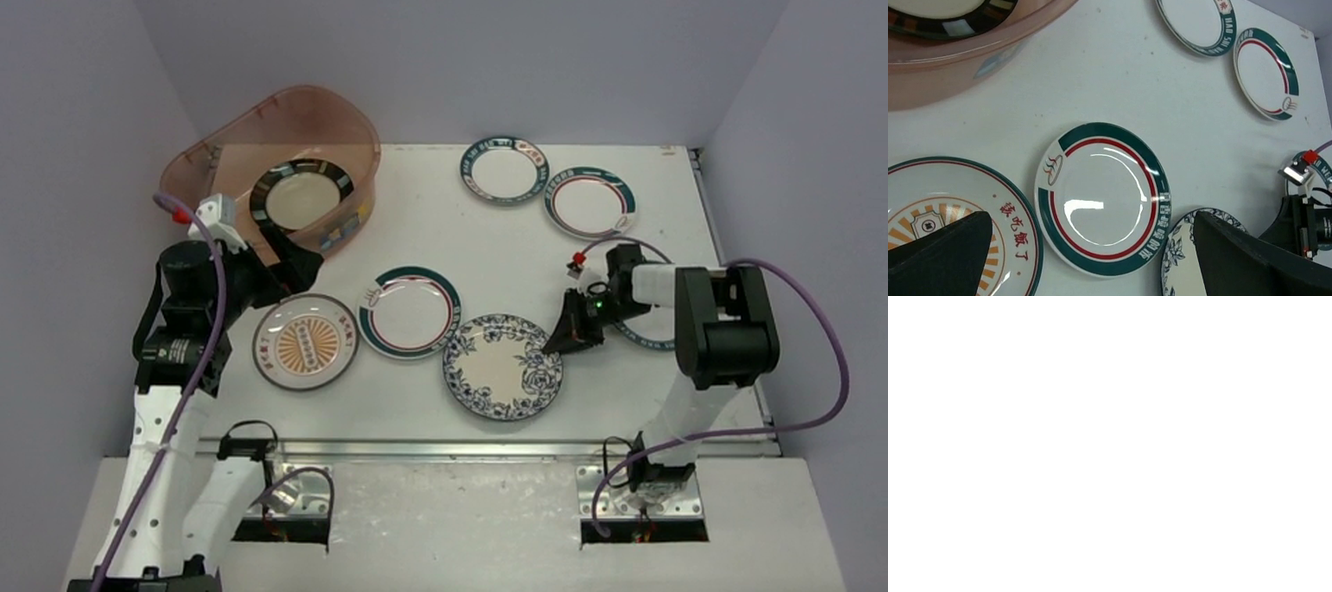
1. Where does the sunburst plate near [939, 197] sit laterally compared with the fingertips? Roughly is fine. Don't use digits.
left: seven inches
2. How much more must the gripper move forward for its fingers to be level with the sunburst plate near [939, 197]? Roughly is fine. Don't use digits.
five inches
